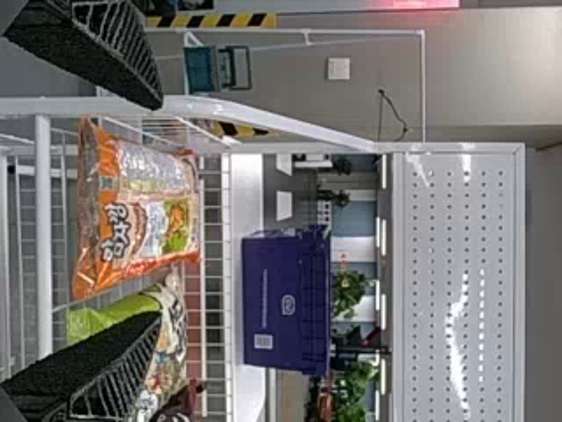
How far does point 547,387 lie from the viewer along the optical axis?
2.61m

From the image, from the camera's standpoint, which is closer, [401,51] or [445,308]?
[445,308]

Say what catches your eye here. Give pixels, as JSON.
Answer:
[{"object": "green bag", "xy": [115, 315]}]

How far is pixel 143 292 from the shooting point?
48.4 centimetres

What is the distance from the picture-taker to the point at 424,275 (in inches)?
21.50

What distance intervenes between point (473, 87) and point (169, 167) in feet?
6.95

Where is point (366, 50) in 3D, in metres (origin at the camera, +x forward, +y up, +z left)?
(2.172, 0.938, -0.499)

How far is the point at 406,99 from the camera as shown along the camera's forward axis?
2.15 metres

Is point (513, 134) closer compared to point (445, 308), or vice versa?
point (445, 308)

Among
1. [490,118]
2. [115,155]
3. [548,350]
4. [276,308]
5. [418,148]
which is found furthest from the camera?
[548,350]

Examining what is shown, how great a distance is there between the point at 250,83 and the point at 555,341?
8.798 ft

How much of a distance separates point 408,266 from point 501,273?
13.7cm

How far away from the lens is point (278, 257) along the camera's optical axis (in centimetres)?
144.0

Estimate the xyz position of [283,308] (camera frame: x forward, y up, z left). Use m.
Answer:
(1.444, -0.368, -0.013)

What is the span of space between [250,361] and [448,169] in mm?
1204

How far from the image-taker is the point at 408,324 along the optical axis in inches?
21.70

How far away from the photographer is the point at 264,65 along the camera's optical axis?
7.447 ft

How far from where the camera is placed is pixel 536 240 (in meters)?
2.77
